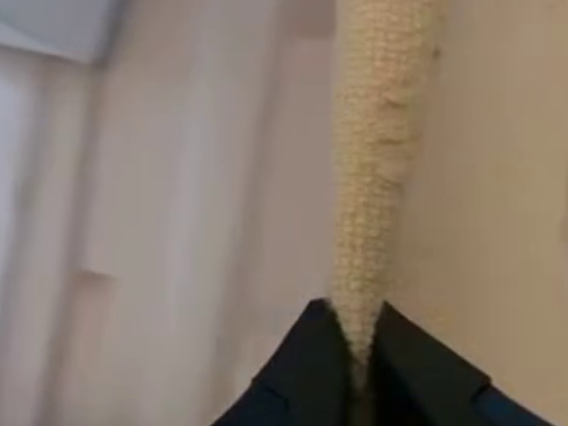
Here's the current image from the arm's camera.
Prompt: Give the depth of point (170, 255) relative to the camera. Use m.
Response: The camera is 0.341 metres from point (170, 255).

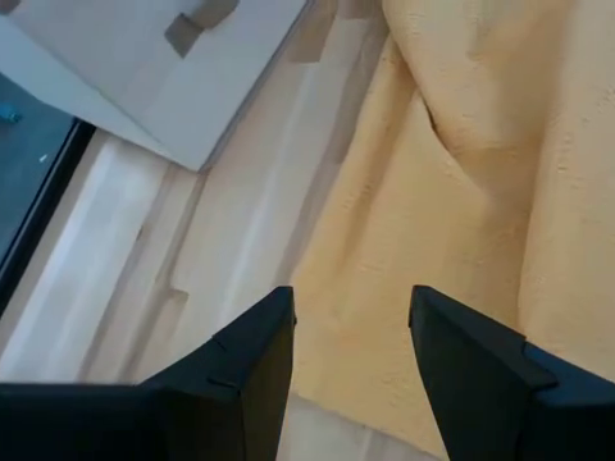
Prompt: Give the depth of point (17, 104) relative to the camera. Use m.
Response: The camera is 2.053 metres from point (17, 104).

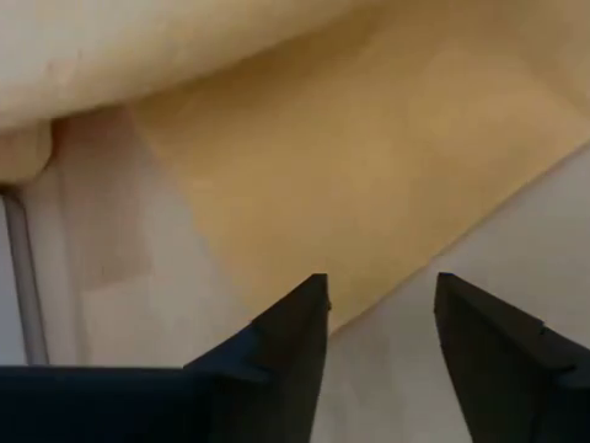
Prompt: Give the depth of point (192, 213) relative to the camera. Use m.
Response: The camera is 0.159 metres from point (192, 213).

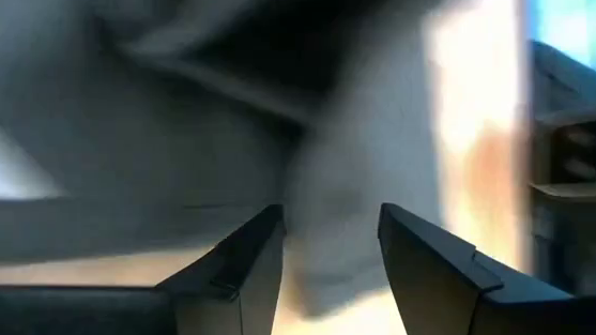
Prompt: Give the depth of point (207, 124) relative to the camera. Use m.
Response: The camera is 0.120 metres from point (207, 124).

